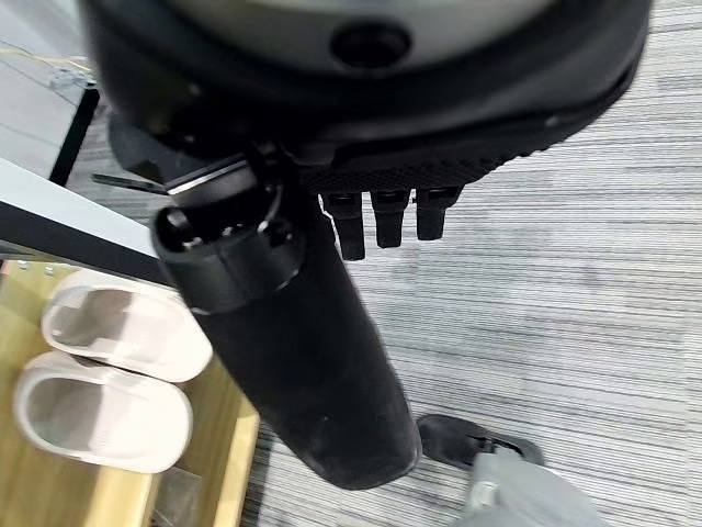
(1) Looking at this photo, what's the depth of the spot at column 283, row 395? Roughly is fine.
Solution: 72 mm
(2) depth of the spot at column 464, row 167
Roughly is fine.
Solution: 60 mm
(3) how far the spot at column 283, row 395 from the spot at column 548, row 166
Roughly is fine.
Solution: 684 mm
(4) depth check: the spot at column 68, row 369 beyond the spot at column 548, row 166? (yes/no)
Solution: no
